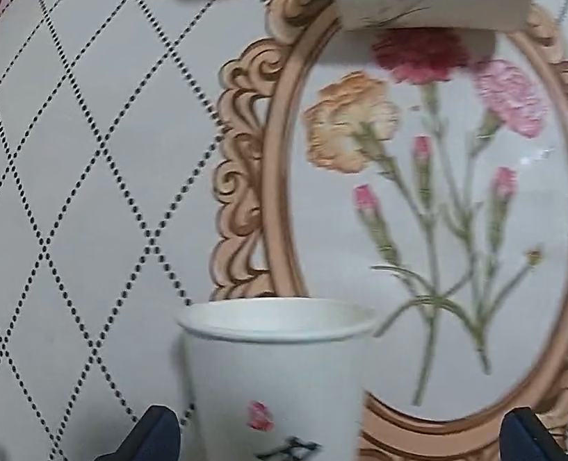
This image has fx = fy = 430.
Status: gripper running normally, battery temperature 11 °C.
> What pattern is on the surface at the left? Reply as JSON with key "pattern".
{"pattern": "dotted diamond lattice"}
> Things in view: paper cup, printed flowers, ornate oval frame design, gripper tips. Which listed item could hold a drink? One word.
Cup
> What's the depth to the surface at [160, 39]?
It's 22.0 cm away.
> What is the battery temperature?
11 °C
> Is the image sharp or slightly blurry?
Slightly blurry
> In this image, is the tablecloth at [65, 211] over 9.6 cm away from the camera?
yes
